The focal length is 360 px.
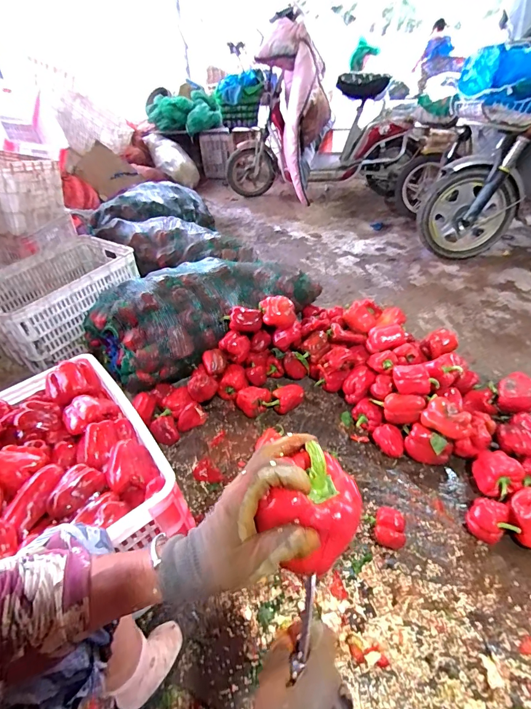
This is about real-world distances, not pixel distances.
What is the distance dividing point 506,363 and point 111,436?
3.995ft

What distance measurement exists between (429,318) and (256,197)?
5.289 feet

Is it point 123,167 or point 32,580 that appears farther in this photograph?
point 123,167

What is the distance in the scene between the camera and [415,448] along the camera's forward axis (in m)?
0.931

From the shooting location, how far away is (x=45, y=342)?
119.7 centimetres

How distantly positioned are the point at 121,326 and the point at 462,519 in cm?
108.1

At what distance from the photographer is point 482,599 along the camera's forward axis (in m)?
0.722

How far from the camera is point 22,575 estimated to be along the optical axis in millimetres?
316

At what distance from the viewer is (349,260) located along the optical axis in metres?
1.787

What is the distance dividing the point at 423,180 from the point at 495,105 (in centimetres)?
69.5

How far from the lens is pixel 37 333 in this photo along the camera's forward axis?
45.93 inches

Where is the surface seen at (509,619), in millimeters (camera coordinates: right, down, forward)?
(470, 511, 698)

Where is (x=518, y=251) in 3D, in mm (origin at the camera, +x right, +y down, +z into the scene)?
(1225, -498, 1755)

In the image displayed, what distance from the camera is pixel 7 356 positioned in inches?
53.82

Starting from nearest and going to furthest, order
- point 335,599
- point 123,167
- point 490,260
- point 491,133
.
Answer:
point 335,599, point 491,133, point 490,260, point 123,167

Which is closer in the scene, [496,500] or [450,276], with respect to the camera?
[496,500]

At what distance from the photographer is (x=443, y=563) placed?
2.527 ft

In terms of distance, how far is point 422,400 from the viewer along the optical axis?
0.944 metres

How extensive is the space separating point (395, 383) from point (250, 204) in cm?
184.7

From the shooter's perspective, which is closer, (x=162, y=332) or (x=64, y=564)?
(x=64, y=564)

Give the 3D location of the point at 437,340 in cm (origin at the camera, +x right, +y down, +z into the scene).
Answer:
(52.7, -4.3, 111.1)

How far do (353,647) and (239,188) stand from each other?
2565 mm

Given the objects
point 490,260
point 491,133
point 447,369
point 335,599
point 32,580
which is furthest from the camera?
point 490,260
